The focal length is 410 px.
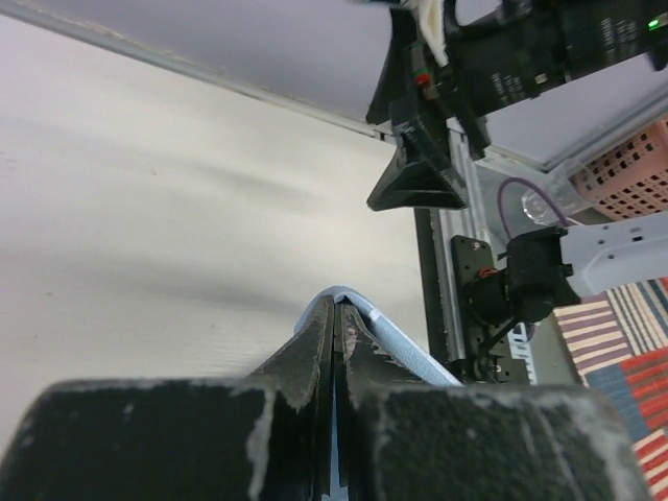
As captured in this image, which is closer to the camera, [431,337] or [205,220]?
[205,220]

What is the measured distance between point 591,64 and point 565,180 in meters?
0.498

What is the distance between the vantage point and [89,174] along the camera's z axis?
387 millimetres

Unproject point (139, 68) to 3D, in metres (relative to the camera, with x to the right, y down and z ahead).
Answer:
(-0.230, -0.207, 0.461)

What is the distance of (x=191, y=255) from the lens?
1.315 feet

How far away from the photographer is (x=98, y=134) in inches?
16.06

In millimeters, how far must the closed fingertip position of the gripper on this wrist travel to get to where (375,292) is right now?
340

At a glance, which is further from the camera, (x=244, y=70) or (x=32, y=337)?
(x=244, y=70)

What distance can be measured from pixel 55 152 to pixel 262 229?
0.208 m

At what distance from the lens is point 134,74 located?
454 mm

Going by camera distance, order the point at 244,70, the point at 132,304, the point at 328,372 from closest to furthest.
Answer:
the point at 328,372, the point at 132,304, the point at 244,70

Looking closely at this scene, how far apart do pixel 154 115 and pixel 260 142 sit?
0.393ft

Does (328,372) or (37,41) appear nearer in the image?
(328,372)

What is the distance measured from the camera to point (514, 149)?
2.418 feet

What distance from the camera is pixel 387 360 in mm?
87

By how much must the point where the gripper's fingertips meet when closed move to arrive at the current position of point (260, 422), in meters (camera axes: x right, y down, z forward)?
(-0.004, -0.006, -0.117)

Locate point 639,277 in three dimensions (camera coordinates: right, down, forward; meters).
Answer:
(0.286, 0.026, 0.386)

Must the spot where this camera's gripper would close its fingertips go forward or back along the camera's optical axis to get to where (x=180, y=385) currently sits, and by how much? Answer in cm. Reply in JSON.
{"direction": "back", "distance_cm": 11.5}

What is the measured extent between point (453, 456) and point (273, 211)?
44.8 centimetres

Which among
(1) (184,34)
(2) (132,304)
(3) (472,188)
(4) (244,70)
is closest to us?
(2) (132,304)

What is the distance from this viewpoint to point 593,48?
219 millimetres

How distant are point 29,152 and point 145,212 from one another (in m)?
0.112

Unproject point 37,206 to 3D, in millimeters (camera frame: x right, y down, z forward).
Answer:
(-268, -38, 355)

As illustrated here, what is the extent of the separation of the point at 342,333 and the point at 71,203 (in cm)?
36.8

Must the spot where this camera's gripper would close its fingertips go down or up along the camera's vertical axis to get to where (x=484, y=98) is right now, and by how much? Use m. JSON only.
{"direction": "up", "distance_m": 0.113}

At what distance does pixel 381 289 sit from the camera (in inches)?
19.31

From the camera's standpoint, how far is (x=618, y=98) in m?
0.636
